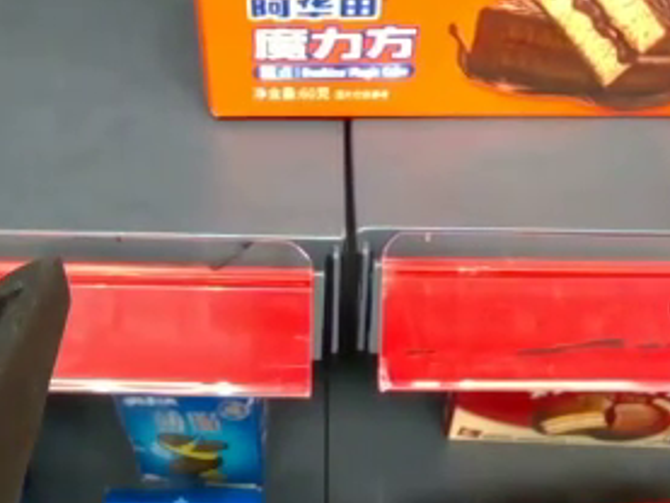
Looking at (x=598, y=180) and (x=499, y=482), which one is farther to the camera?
(x=499, y=482)

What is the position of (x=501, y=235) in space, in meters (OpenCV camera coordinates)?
(0.050, -0.004, 0.239)

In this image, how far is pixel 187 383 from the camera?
247mm

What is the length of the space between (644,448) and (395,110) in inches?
19.13

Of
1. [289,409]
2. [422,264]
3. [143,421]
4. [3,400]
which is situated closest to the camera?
[3,400]

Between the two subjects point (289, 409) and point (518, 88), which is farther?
point (289, 409)

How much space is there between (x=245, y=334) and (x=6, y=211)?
0.268ft

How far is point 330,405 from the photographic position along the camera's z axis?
66.2cm

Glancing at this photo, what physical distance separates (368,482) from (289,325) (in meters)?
0.418

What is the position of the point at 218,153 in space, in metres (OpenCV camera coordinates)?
(-0.038, -0.031, 0.258)

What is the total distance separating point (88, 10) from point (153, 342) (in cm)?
14.7

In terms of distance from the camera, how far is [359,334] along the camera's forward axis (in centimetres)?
25.0

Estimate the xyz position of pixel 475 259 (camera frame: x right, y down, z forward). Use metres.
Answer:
(0.042, 0.003, 0.237)

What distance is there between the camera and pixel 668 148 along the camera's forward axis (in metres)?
0.265

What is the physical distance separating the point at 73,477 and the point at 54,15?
1.343ft

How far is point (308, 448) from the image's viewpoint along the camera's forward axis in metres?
0.639

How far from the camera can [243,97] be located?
262 mm

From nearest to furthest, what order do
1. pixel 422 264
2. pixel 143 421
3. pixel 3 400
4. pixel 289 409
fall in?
pixel 3 400 → pixel 422 264 → pixel 143 421 → pixel 289 409

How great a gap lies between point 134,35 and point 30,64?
0.040m

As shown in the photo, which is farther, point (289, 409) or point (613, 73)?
point (289, 409)

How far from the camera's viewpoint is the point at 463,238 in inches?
9.38

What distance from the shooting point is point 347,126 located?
272mm

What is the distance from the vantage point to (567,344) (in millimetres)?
244
